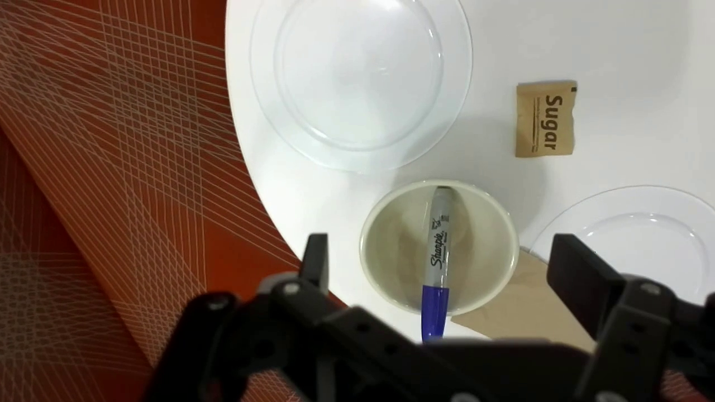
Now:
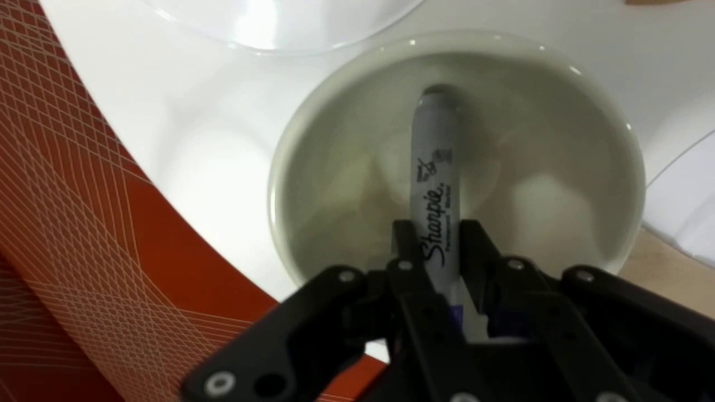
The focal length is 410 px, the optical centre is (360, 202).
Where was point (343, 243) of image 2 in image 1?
[385, 265]
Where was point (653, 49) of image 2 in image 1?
[528, 175]
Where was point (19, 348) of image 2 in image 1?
[108, 353]
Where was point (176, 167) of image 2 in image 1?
[294, 225]
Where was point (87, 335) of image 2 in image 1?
[154, 346]
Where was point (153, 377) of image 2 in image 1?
hidden
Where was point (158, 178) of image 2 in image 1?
[283, 231]
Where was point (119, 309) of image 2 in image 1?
hidden
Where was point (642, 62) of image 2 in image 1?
[524, 181]
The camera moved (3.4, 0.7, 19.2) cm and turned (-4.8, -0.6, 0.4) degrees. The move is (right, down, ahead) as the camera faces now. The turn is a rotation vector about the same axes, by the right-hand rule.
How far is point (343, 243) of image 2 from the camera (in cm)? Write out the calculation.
In image 1: (385, 265)
Lens distortion: small
Without the rotation = (385, 265) rotated by (4.8, 0.6, -0.4) degrees = (389, 230)
Shift in x = 389 − 343 = 46 px
Pixels from centre = 389 − 360 = 29 px
Depth = (focal length × move right − pixels from centre × move ahead) ÷ shift = (410 × 3.4 − 29 × 19.2) ÷ 46 = (1394 − 556.8) ÷ 46 = 837.2 ÷ 46 = 18.2 cm
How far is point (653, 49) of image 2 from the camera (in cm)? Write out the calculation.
In image 1: (528, 175)
Lens distortion: small
Without the rotation = (528, 175) rotated by (4.8, 0.6, -0.4) degrees = (534, 139)
Shift in x = 534 − 653 = -119 px
Pixels from centre = 534 − 360 = 174 px
Depth = (focal length × move right − pixels from centre × move ahead) ÷ shift = (410 × 3.4 − 174 × 19.2) ÷ (-119) = (1394 − 3340.8) ÷ (-119) = -1946.8 ÷ (-119) = 16.4 cm
